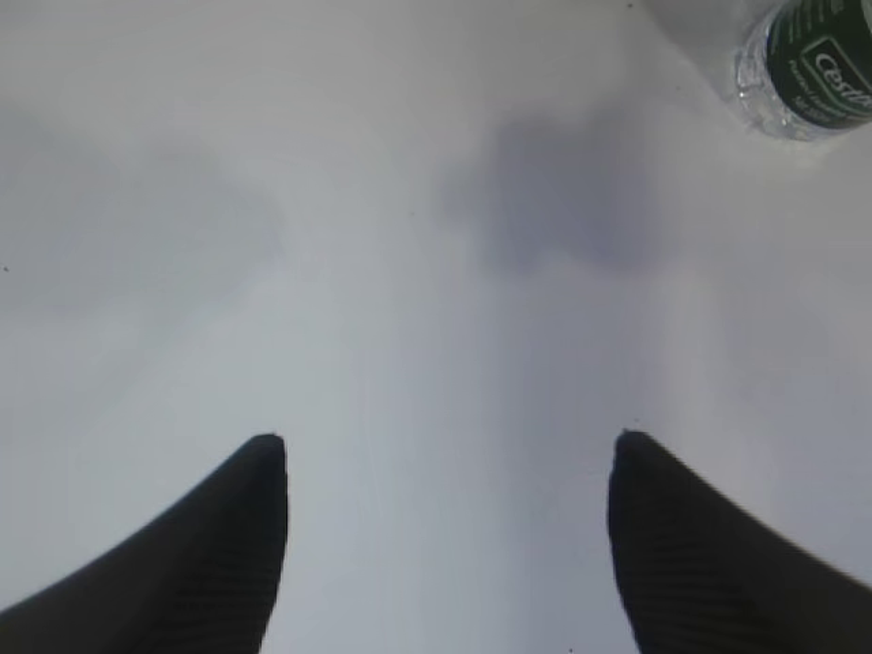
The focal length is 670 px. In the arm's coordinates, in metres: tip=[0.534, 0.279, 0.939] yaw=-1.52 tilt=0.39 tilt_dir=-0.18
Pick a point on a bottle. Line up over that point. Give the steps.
Bottle: pixel (812, 61)
Going straight down, the gripper lands at: (407, 385)
Gap right in the picture: about 0.142 m
Gap up in the picture: about 0.121 m
Picture right, in the arm's axes = (cos(yaw), sin(yaw)) = (cos(-1.52), sin(-1.52)) = (0.051, -0.999)
Picture up, in the arm's axes = (-sin(yaw), cos(yaw)) = (0.999, 0.051)
Move = gap right * picture right + gap up * picture up = 0.142 * (0.051, -0.999) + 0.121 * (0.999, 0.051) = (0.128, -0.136) m
Goal = tip + move = (0.534, 0.279) + (0.128, -0.136) = (0.662, 0.143) m
Length of the move = sqrt(0.128^2 + (-0.136)^2) = 0.187 m
Lined up to begin with (within 0.02 m)? 0.187 >= 0.02, so no
